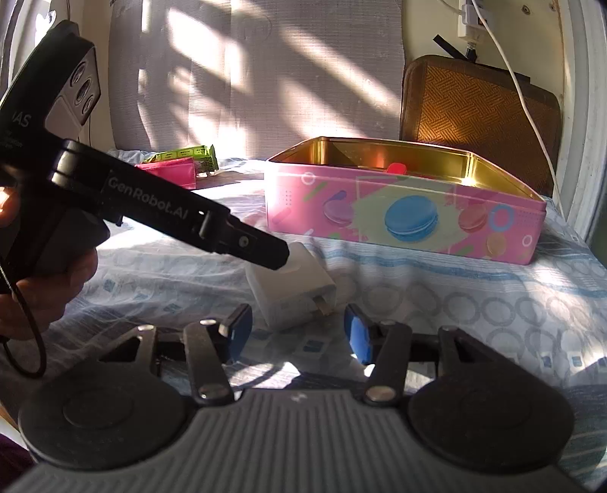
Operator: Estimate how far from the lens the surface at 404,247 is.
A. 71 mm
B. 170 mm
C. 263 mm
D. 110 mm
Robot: C. 263 mm
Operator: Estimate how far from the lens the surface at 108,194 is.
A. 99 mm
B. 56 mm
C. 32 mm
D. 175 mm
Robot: A. 99 mm
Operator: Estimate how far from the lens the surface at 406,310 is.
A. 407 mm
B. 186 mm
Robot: B. 186 mm
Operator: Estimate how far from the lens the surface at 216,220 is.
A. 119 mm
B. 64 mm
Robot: A. 119 mm
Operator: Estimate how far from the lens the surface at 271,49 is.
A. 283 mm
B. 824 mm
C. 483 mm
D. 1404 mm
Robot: C. 483 mm
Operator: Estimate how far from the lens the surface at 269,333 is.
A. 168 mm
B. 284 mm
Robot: A. 168 mm
